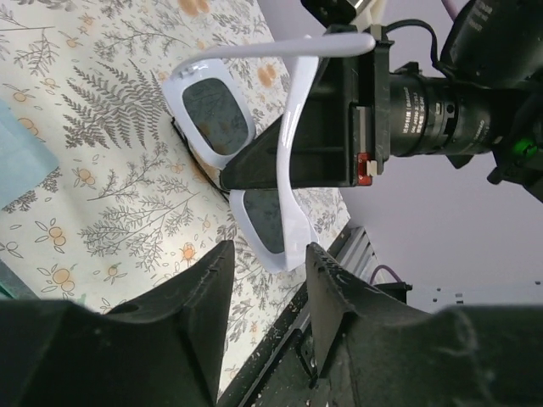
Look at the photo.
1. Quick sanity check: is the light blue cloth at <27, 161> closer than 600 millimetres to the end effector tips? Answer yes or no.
Yes
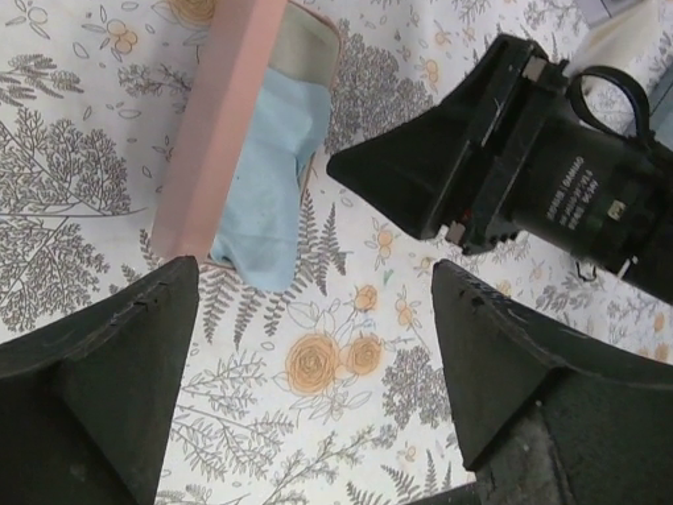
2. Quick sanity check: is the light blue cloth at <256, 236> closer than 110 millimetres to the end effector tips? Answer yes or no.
No
